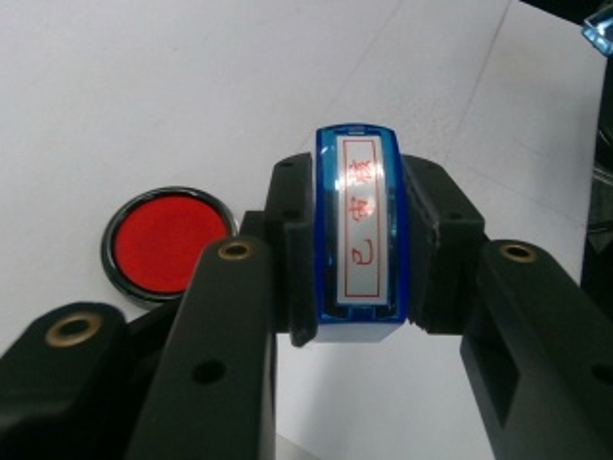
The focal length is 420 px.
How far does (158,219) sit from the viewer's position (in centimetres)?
22.3

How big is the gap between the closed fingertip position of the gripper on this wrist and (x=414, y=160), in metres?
0.026

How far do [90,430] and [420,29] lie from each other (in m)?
0.391

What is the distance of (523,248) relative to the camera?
0.258 feet

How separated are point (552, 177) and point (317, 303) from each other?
10.78 inches

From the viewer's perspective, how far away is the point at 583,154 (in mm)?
316

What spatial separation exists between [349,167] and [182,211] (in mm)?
146

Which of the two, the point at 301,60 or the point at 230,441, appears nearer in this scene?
the point at 230,441

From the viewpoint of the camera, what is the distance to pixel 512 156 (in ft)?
0.995

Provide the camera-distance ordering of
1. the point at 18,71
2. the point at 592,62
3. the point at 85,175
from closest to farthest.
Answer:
the point at 85,175
the point at 18,71
the point at 592,62

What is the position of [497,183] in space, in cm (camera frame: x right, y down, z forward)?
(13.5, -3.3, 28.7)

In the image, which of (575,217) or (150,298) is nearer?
(150,298)

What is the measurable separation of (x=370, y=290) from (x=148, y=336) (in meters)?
0.050

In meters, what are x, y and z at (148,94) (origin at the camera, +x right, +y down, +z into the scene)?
(-0.104, -0.090, 0.280)

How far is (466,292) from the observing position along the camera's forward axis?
8.7 cm

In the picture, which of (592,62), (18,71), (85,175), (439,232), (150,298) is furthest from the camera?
(592,62)

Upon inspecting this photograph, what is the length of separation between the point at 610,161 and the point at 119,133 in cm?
77.7

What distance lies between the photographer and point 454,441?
0.655 ft

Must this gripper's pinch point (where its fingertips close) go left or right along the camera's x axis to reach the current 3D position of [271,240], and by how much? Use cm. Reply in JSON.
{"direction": "left", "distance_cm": 1.7}

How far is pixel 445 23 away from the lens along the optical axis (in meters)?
0.372

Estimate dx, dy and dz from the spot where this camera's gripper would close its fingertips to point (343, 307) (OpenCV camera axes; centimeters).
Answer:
(-0.1, 2.3, -0.7)

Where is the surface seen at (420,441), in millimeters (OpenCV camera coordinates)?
(55, 102, 197)

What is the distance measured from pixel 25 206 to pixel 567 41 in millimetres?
467

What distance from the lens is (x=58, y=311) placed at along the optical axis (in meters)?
0.066

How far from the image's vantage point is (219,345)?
0.058 meters

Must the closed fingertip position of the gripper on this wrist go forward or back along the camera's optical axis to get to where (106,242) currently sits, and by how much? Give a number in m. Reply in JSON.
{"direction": "forward", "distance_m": 0.104}
